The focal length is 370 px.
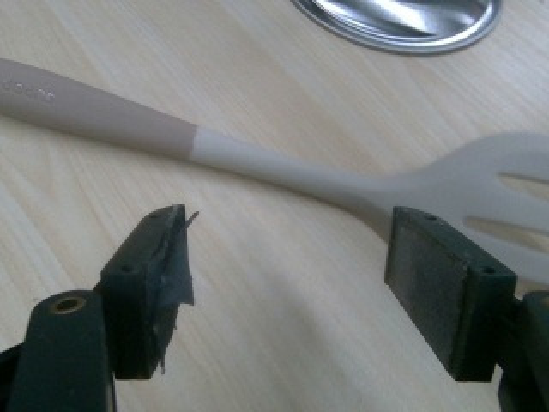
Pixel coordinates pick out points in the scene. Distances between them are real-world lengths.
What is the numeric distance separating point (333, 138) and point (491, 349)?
127 mm

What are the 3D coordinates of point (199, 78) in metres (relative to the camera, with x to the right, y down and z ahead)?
(-0.038, -0.065, 0.187)

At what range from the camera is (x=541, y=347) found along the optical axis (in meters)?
0.061

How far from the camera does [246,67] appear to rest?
0.194 metres

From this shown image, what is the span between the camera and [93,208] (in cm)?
15.3

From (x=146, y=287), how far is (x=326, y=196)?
0.365 ft

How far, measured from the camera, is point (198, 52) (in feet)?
0.637

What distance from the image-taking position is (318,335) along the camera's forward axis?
14.5 cm

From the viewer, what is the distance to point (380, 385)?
0.141 meters

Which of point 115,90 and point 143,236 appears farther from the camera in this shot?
point 115,90

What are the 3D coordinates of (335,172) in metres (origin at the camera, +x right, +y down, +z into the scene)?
(0.027, -0.015, 0.168)

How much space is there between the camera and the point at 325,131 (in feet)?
0.604

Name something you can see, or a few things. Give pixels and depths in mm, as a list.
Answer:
- spatula (376, 196): 166 mm

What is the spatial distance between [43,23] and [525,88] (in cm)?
26.5

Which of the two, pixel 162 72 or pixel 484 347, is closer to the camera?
pixel 484 347

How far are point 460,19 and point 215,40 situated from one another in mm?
145

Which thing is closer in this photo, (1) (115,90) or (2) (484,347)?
(2) (484,347)

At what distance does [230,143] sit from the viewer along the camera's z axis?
0.166 meters
